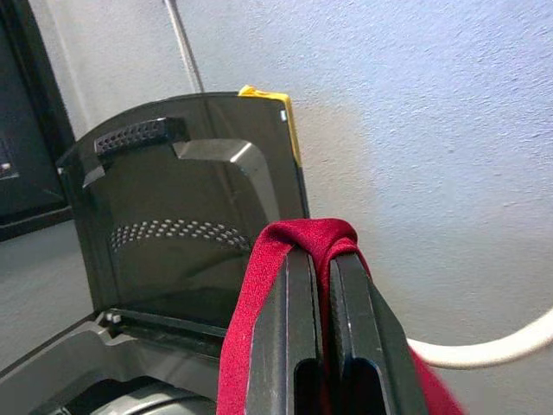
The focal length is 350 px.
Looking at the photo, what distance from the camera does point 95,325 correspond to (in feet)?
1.746

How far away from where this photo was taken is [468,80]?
1.229 ft

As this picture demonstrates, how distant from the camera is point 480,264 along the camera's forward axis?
1.373 ft

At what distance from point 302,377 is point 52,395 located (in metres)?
0.595

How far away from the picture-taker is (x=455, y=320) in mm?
452

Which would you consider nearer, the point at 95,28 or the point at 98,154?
the point at 98,154

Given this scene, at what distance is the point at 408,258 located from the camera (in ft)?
1.512

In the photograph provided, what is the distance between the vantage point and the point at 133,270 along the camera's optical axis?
513mm

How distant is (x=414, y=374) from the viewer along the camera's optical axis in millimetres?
63

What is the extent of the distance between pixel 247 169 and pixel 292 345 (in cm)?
29.6

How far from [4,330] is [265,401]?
29.06 inches

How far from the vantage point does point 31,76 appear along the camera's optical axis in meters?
0.711

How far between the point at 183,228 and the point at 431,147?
1.038 feet

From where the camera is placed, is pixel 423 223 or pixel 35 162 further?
pixel 35 162

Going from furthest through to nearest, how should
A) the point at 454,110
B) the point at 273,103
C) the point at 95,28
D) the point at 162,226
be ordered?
the point at 95,28
the point at 162,226
the point at 454,110
the point at 273,103

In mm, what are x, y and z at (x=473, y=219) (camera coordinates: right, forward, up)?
(231, 408, -18)

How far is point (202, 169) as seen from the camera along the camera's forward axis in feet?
1.273

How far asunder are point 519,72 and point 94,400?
69.6cm

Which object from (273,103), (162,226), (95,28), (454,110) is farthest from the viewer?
(95,28)

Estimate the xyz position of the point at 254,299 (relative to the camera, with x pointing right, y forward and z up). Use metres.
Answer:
(-0.006, 0.092, -0.025)

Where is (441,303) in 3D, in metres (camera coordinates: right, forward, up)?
(0.214, 0.455, -0.130)

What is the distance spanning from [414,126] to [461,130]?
51mm
